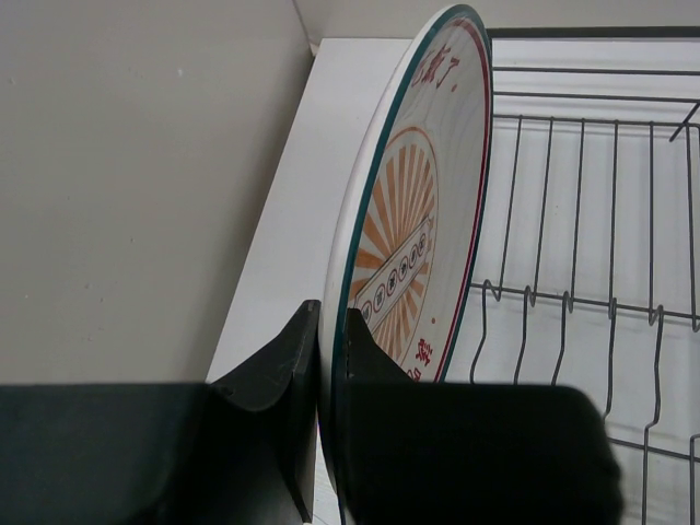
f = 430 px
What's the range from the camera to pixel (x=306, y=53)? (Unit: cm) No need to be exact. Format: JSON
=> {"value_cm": 59}
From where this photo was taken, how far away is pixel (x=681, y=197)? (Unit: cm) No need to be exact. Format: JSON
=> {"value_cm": 40}
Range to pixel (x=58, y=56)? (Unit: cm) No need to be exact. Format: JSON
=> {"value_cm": 27}
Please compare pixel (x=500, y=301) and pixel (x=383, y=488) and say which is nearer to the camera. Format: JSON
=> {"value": "pixel (x=383, y=488)"}
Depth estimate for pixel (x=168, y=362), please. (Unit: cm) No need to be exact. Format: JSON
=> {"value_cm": 41}
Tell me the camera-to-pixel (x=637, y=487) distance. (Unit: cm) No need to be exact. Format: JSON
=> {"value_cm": 33}
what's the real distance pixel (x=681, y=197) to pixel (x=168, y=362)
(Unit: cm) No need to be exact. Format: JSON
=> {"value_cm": 51}
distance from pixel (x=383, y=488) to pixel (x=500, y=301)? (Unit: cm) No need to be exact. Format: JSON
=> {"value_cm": 40}
